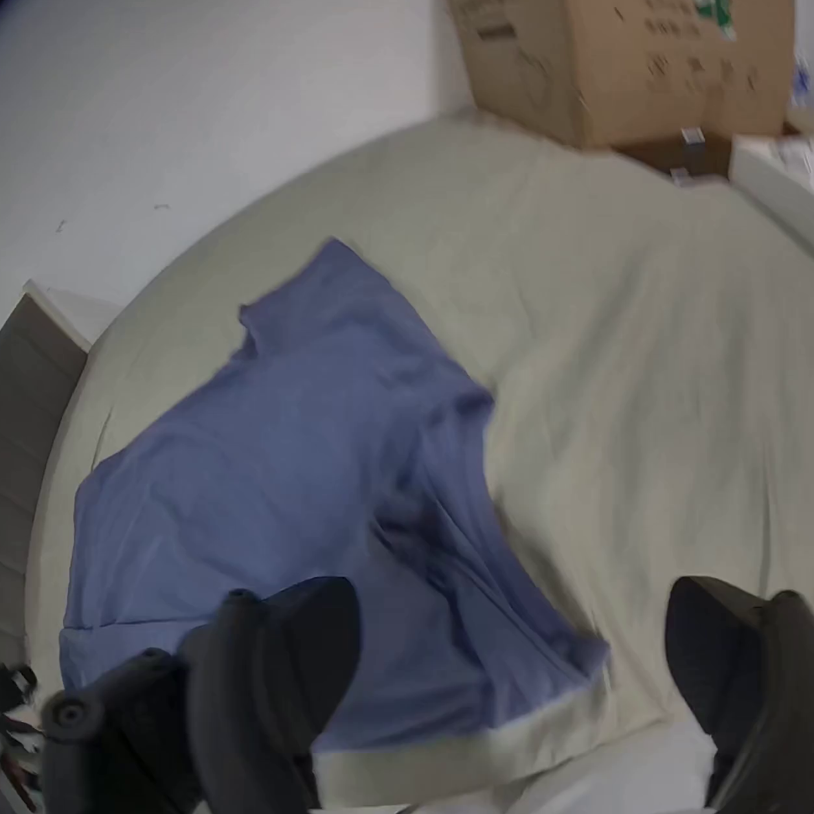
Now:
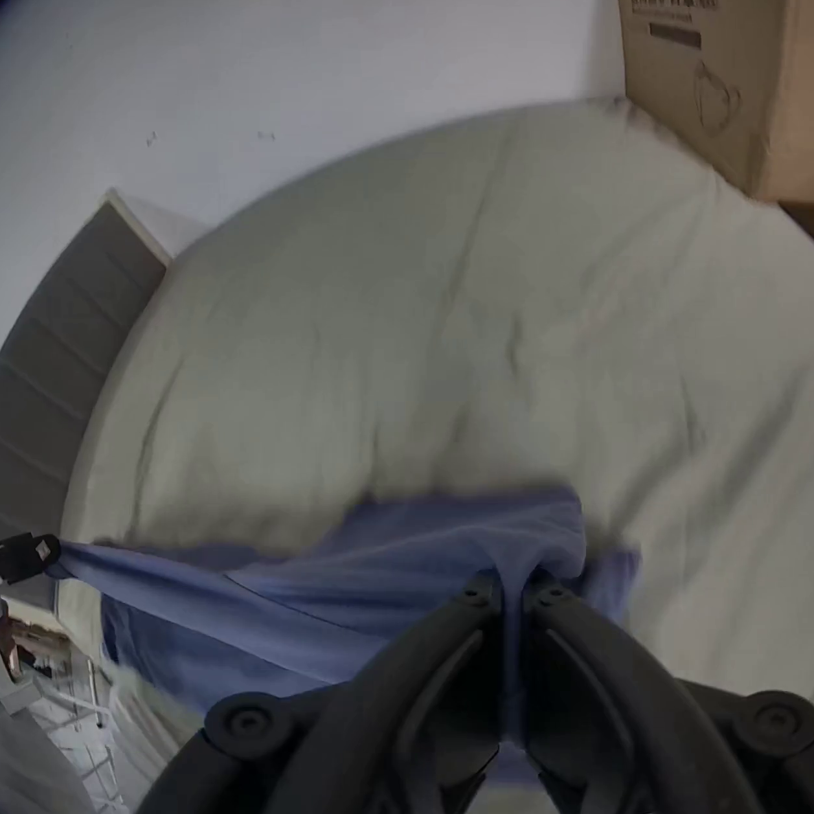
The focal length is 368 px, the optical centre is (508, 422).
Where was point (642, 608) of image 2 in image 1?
[516, 488]
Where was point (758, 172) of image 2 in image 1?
[582, 126]
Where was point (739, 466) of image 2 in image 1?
[587, 339]
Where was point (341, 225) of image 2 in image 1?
[229, 269]
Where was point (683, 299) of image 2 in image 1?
[516, 233]
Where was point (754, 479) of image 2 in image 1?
[607, 346]
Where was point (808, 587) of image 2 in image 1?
[704, 428]
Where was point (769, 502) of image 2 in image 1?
[629, 361]
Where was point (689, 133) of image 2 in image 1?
[526, 116]
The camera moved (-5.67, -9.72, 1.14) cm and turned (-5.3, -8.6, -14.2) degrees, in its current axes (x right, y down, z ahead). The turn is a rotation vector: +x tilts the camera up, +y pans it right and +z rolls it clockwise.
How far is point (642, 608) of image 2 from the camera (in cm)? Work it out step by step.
Same point in image 1: (516, 488)
Lens distortion: too large to triangulate
Depth: about 21.0 cm
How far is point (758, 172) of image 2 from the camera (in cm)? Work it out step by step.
Same point in image 1: (582, 126)
Lens distortion: too large to triangulate
Depth: about 35.5 cm
